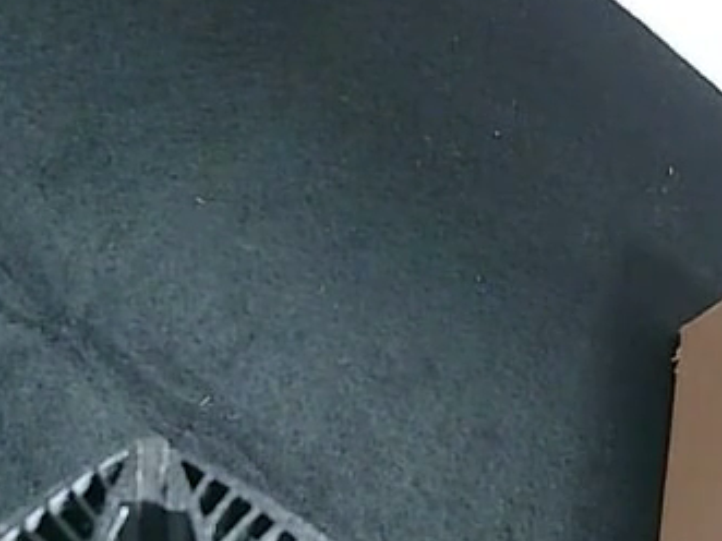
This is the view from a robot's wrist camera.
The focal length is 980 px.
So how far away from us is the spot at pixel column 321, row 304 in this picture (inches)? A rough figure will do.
I'd estimate 14 in.
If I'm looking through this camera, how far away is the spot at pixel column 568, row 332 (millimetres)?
That's 394 mm.
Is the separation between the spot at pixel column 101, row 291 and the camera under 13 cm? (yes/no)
No
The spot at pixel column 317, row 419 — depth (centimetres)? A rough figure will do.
Looks like 32 cm.
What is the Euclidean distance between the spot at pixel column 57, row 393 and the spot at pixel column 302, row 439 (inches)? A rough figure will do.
3 in or so.
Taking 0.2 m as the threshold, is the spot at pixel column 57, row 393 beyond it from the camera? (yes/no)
Yes
